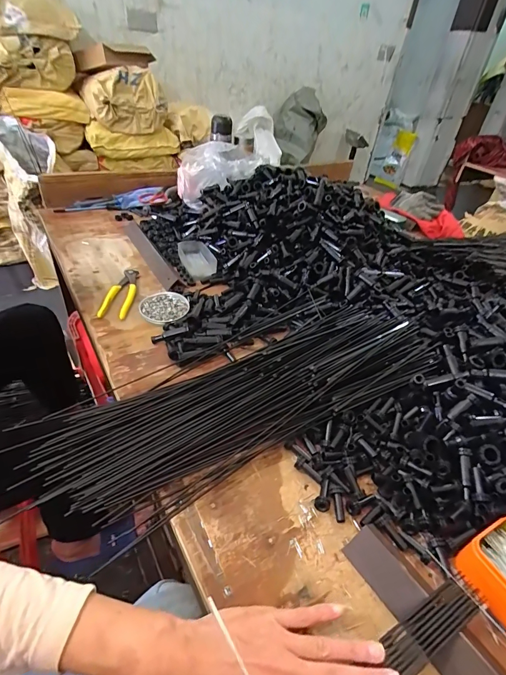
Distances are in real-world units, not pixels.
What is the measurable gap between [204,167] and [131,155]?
51.15 inches

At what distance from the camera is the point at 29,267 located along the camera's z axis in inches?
78.51

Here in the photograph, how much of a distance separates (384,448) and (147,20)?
253.7 centimetres

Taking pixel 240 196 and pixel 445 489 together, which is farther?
pixel 240 196

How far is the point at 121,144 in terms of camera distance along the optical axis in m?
1.876

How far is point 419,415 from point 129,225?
2.705 feet

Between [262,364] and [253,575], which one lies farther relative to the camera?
[262,364]

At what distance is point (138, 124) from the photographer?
1871 millimetres

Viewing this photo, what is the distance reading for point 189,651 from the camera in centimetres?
29.3

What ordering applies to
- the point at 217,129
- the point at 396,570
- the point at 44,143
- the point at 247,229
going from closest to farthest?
the point at 396,570, the point at 247,229, the point at 217,129, the point at 44,143

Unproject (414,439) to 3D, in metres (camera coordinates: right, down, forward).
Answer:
(0.214, 0.135, 0.484)

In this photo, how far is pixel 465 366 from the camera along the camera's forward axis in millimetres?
534

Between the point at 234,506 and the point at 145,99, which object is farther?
the point at 145,99

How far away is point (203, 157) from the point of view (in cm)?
92.7

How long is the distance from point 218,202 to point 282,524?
0.775 m

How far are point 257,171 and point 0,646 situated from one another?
94.4cm

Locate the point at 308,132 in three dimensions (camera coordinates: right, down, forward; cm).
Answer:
(39.2, -143.3, 255.9)

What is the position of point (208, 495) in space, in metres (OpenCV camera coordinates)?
(-0.052, 0.186, 0.431)

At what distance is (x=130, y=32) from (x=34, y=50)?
64.8cm

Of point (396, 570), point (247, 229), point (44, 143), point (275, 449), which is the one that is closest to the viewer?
point (396, 570)

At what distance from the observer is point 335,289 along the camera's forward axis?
74.3cm

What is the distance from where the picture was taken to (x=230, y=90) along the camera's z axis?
2459 mm

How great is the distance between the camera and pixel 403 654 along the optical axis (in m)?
0.316
